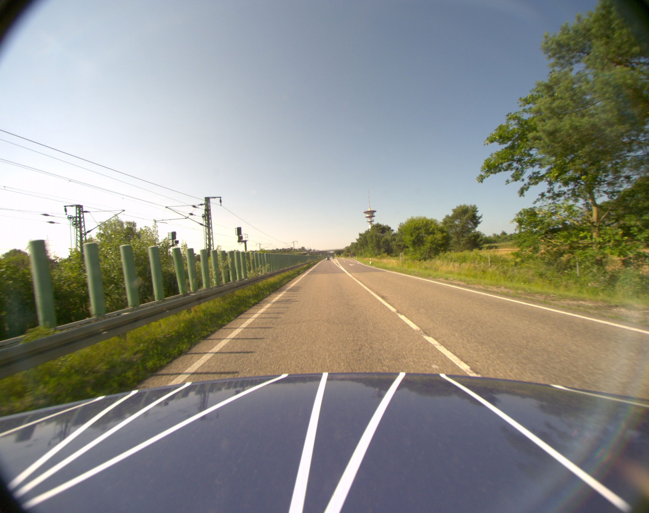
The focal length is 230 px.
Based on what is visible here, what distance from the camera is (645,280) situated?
693 centimetres

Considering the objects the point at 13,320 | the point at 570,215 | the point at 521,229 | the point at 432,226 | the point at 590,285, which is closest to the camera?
the point at 13,320

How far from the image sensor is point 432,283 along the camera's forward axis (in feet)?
37.8

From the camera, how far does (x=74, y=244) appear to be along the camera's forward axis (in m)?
23.1

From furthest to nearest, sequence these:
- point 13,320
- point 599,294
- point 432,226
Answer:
point 432,226
point 599,294
point 13,320

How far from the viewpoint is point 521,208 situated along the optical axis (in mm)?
11591

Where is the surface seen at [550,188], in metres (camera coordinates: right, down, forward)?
(10.05, -3.16, 10.20)

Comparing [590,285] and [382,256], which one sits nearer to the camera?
[590,285]

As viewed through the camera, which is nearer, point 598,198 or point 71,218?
point 598,198

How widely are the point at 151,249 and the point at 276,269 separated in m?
8.70

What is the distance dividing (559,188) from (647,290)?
4.42m

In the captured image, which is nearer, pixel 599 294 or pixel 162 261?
pixel 599 294

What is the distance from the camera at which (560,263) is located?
11237mm

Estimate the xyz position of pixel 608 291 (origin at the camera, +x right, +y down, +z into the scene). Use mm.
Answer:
(9266, 1052, 7472)

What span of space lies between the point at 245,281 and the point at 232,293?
7.82ft

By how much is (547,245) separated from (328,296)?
9.85m

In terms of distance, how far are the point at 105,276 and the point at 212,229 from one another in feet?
62.1

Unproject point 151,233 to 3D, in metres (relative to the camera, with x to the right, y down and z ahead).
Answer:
(-7.53, -1.13, 9.87)

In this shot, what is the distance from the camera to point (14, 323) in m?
4.05

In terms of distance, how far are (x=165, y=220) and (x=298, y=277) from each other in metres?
16.3

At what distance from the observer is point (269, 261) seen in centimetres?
1489

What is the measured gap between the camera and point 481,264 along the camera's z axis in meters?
14.7

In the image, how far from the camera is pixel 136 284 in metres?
7.17
